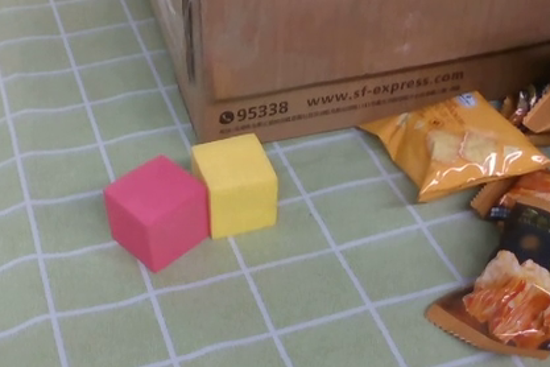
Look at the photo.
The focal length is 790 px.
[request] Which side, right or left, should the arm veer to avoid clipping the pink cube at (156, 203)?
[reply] Right.
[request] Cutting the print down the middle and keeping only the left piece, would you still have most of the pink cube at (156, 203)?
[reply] Yes.
